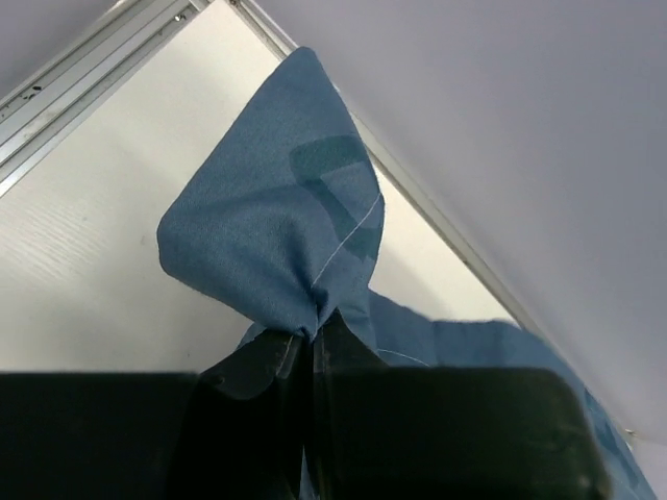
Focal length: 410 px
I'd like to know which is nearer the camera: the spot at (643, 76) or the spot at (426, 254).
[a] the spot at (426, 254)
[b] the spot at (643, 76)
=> b
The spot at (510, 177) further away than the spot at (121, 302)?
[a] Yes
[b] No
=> a
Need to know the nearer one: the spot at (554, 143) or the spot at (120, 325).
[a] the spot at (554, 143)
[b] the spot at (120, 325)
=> b
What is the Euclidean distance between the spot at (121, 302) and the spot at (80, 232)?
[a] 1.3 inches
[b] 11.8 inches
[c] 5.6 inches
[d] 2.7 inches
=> d
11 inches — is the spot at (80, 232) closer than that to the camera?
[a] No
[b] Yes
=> a
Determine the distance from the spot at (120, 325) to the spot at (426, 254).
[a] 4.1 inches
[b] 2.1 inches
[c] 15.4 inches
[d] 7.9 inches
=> c
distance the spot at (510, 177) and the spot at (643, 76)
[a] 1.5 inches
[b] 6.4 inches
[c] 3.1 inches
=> b
